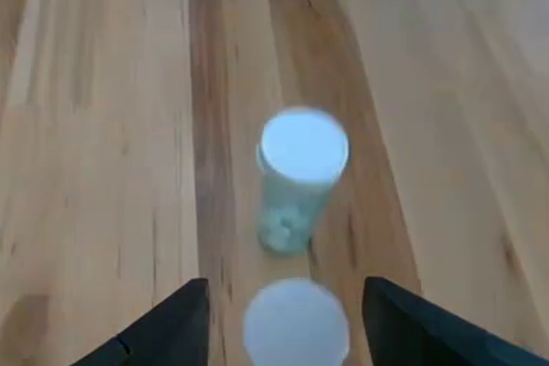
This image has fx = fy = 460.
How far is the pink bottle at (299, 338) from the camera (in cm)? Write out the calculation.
True size ≈ 2.6 cm
Edge pixels: (243, 343), (348, 334)
Size in pixels = √((348 - 243)² + (343 - 334)²) = 105 px
Depth = focal length · true size / size in pixels = 460 · 2.6 / 105 = 11.4 cm
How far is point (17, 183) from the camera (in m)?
0.194
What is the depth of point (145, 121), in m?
0.211
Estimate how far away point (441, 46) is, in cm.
24.0
